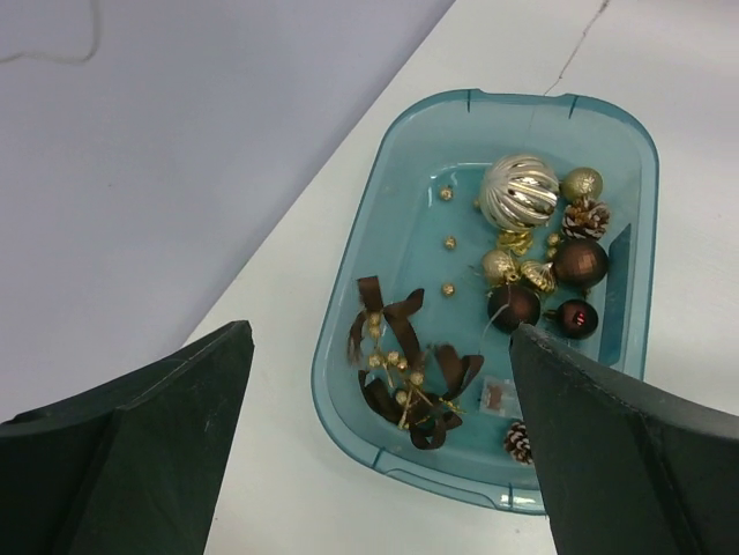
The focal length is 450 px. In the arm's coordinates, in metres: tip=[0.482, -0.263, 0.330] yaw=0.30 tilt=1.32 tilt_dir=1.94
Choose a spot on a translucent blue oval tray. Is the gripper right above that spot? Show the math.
Translucent blue oval tray: at (447, 138)
Where the gripper would land: (463, 436)
Error right in the picture: about 0.012 m, ignoring height (the point only appears left of the landing spot because of the viewpoint)
Error up in the picture: about 0.297 m
Picture right, in the arm's axes = (cos(yaw), sin(yaw)) = (cos(0.30), sin(0.30)) = (0.955, 0.296)
Picture up, in the arm's axes = (-sin(yaw), cos(yaw)) = (-0.296, 0.955)
Move = error right * picture right + error up * picture up = 0.012 * (0.955, 0.296) + 0.297 * (-0.296, 0.955) = (-0.076, 0.287) m
Target = tip + move = (0.482, -0.263) + (-0.076, 0.287) = (0.406, 0.024) m
Length of the move = sqrt((-0.076)^2 + 0.287^2) = 0.297 m
Lined up (within 0.02 m)? 0.297 >= 0.02, so no
